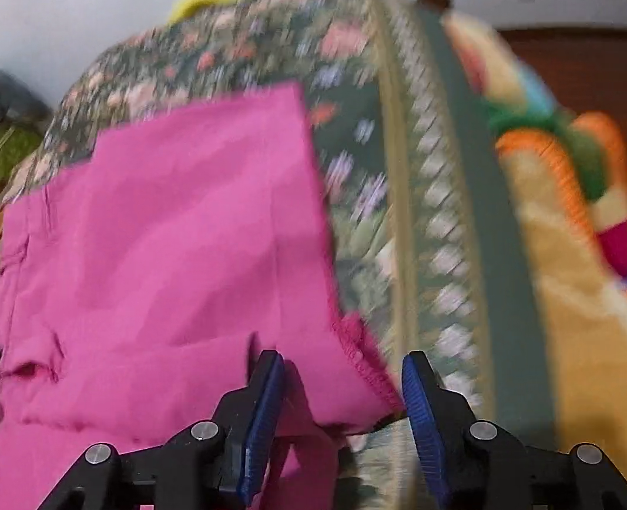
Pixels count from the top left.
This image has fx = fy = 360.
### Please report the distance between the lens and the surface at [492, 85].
8.2 in, roughly.

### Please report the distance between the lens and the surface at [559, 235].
6.3 in, roughly.

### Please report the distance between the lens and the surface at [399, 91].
8.6 in, roughly.

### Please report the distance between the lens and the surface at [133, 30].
43.9 in, roughly.

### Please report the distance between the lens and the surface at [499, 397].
4.5 in, roughly.

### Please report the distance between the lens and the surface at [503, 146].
7.0 in, roughly.

